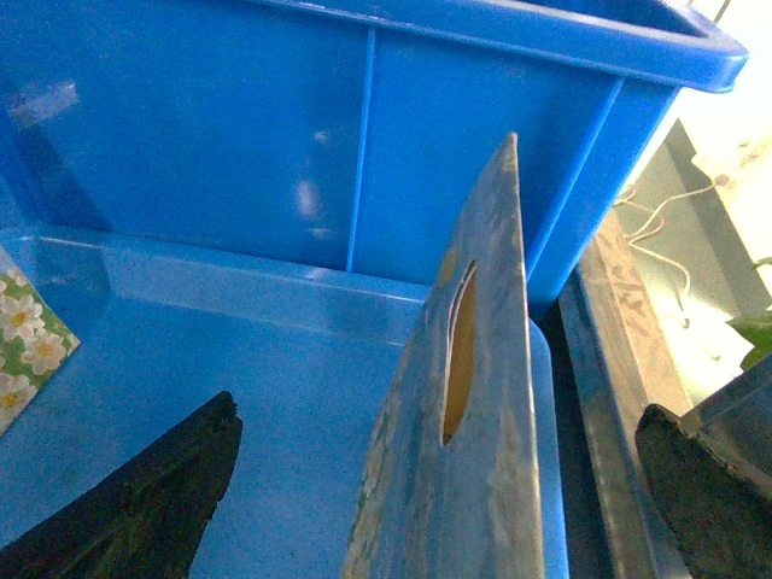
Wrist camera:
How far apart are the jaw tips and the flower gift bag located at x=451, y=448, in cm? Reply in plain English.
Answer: That's about 1.0cm.
